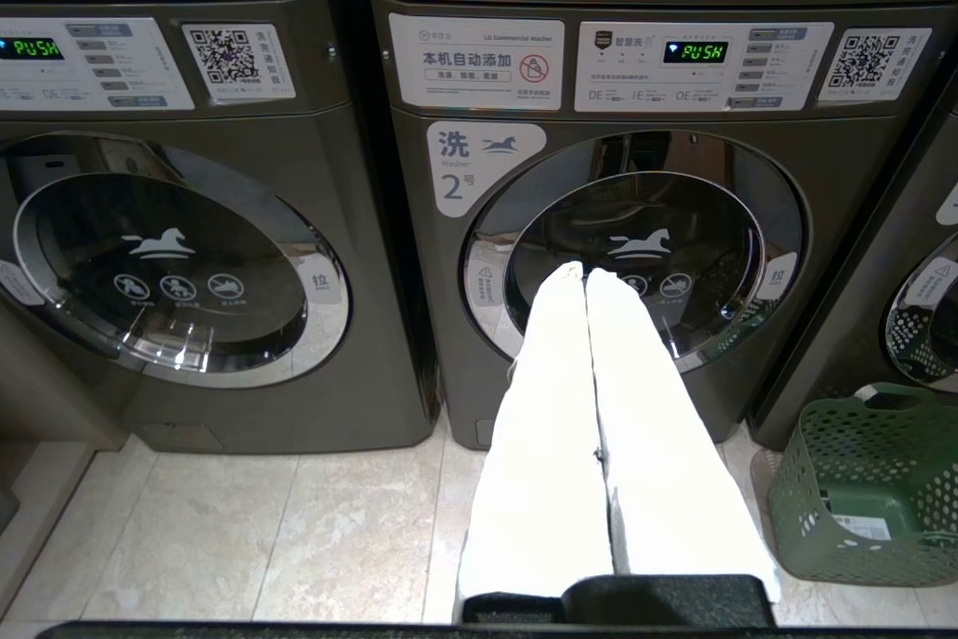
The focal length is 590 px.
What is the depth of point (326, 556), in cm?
123.9
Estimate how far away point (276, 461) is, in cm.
137.2
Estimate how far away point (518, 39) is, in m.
0.65
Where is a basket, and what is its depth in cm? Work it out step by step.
Position in the image: (903, 487)
Edge pixels: (909, 388), (909, 587)
Apparent size = 587 - 388 = 199 px
Real size ≈ 40.2 cm
Distance from the camera = focal length × real size / apparent size = 590 × 40.2 / 199 = 119.2 cm
